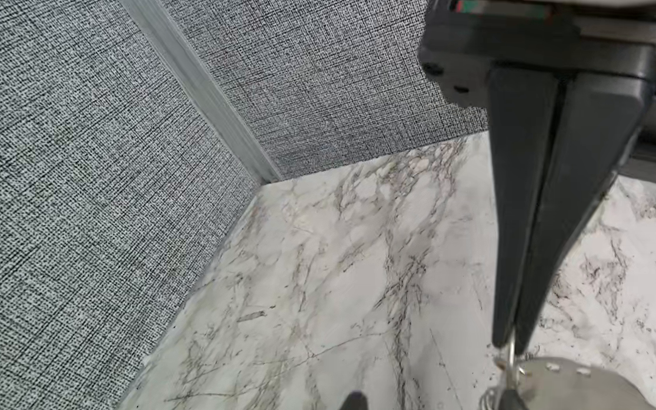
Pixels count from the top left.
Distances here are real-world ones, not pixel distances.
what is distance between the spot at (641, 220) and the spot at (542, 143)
The distance separating the spot at (641, 220) and the spot at (542, 143) is roughly 35.5 centimeters.
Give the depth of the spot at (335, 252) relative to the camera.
The distance from the camera to the spot at (335, 252) is 57.0 centimeters.
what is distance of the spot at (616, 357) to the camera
From where the picture was taken, the spot at (616, 357) is about 28.0 centimeters away.
